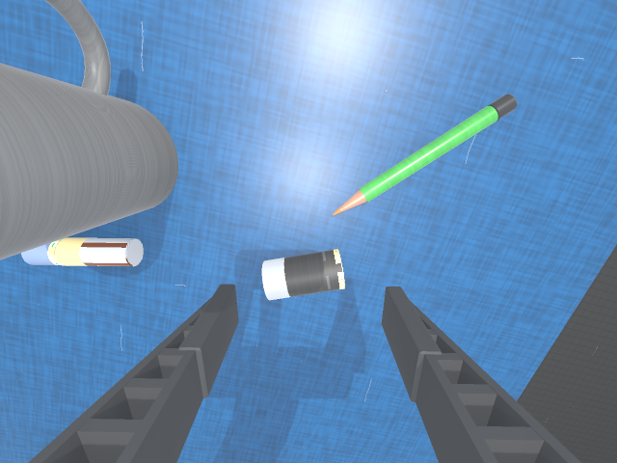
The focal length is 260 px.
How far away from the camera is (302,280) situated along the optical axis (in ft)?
0.52

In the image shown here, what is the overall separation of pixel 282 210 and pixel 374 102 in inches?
3.38

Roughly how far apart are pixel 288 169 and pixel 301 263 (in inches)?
2.37

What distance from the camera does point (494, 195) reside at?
0.17m

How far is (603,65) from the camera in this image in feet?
0.49

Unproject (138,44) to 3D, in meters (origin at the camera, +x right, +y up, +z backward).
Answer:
(-0.095, 0.104, -0.145)

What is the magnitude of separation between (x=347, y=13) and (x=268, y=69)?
52mm

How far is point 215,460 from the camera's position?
0.24m

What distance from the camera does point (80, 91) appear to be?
110 millimetres

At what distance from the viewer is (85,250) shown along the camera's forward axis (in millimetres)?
162

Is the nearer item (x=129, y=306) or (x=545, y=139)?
(x=545, y=139)

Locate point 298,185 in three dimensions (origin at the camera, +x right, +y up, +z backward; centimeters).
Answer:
(-0.7, 3.0, -16.7)

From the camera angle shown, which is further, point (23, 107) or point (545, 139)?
point (545, 139)

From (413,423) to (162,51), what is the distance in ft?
1.08

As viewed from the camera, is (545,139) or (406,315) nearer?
(406,315)

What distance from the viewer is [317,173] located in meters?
0.17

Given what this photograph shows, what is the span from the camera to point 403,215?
17.3 cm

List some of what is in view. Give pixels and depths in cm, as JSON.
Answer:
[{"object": "pen", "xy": [432, 150], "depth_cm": 15.2}, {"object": "mug", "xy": [75, 149], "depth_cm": 9.2}, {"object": "battery", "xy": [303, 275], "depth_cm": 15.8}]
